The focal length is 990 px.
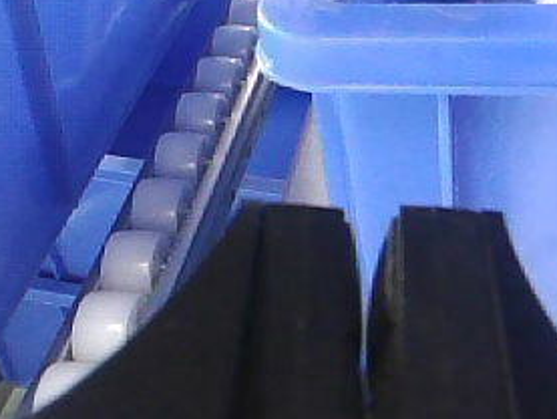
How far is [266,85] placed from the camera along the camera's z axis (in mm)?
562

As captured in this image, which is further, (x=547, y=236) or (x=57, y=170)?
(x=57, y=170)

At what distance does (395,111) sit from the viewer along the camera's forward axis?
0.780 feet

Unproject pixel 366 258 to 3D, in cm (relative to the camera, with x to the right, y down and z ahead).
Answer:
(2.6, 1.4, 29.4)

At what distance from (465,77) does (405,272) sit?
11.9 cm

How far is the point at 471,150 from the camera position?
0.243 m

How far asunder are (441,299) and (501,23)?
0.126m

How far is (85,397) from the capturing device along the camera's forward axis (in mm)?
84

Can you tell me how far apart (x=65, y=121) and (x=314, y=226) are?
33.2 centimetres

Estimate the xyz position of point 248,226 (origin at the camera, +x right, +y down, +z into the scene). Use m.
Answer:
(-0.003, 0.002, 0.111)

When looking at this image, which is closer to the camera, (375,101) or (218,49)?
(375,101)

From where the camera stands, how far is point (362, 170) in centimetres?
25.4

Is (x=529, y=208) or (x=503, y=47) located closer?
(x=503, y=47)

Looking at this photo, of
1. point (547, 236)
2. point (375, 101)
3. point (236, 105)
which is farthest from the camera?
point (236, 105)

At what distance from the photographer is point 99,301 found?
0.414 m

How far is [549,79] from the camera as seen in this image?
21.0 centimetres

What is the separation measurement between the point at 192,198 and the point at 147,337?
0.385 metres

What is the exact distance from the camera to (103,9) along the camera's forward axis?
0.464 meters

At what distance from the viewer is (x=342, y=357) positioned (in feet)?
0.310

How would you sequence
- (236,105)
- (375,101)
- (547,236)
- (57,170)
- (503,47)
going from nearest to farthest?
(503,47), (375,101), (547,236), (57,170), (236,105)

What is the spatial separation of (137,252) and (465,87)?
0.246 metres

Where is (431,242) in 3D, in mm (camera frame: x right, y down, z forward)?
(17, 4, 109)
